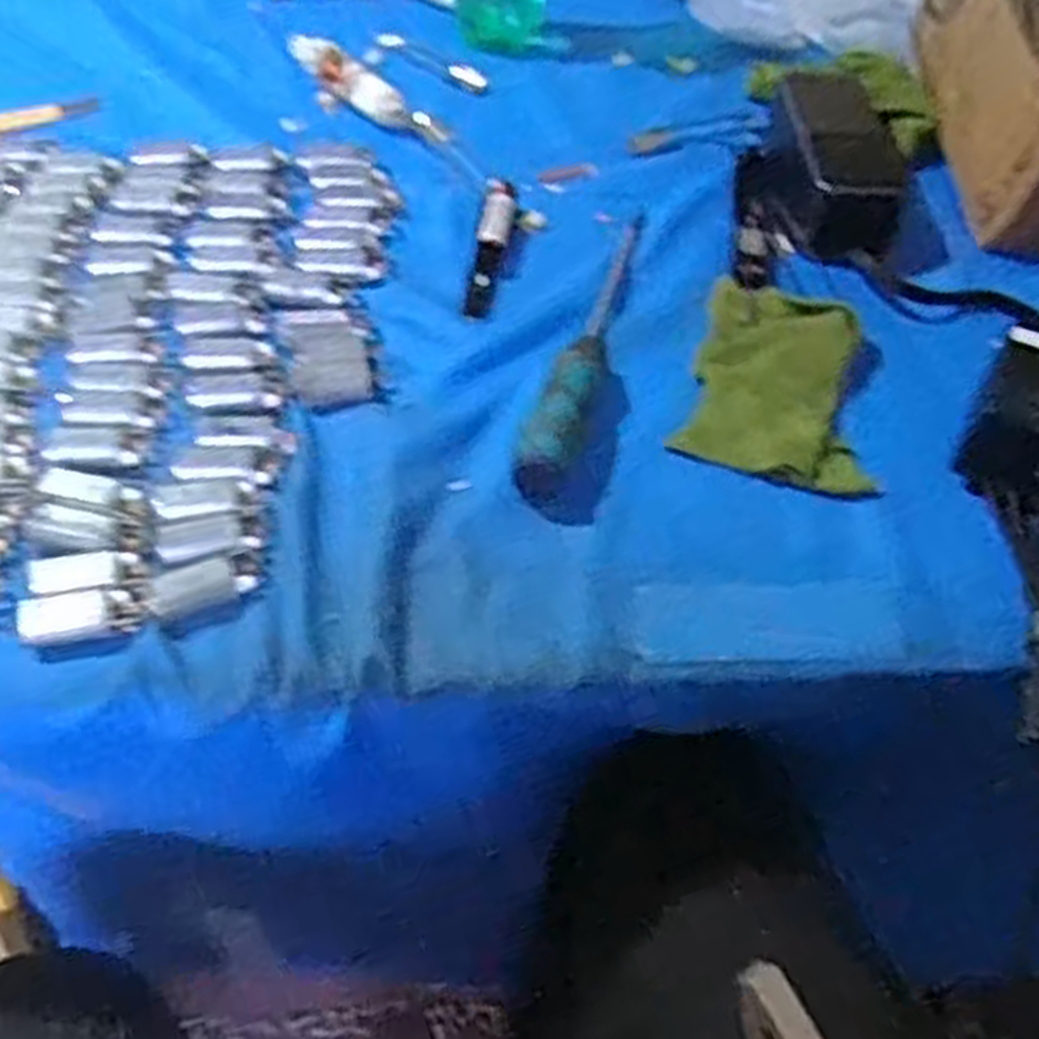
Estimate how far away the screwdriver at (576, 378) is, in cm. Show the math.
Opposite edges: (644, 217), (513, 482)
Actual size parallel to the image plane: about 15.0 cm
Apparent size = sqrt((644 - 513)^2 + (482 - 217)^2) = 296 px
Focal length: about 1120 px
Distance from the camera = focal length * actual size / apparent size = 1120 * 15.0 / 296 = 56.8 cm
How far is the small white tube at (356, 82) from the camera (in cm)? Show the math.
Opposite edges: (289, 39), (407, 125)
Actual size parallel to the image plane: about 9.5 cm
Apparent size = sqrt((407 - 289)^2 + (125 - 39)^2) = 146 px
Distance from the camera = focal length * actual size / apparent size = 1120 * 9.5 / 146 = 72.9 cm
